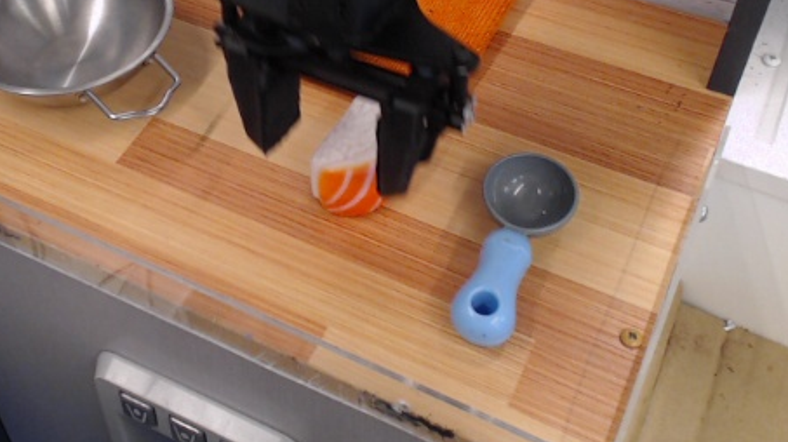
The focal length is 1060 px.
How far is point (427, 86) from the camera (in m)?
0.353
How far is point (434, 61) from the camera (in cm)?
34.5
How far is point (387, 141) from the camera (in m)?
0.367
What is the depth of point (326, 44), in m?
0.356
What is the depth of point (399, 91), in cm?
36.2
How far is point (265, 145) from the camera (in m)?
0.408
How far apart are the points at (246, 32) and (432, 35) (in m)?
0.070
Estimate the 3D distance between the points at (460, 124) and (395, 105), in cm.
2.3
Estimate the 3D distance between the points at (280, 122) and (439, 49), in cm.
8.7
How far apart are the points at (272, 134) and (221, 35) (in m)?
0.044
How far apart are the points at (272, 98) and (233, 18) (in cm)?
3.4
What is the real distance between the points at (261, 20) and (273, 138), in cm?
5.3
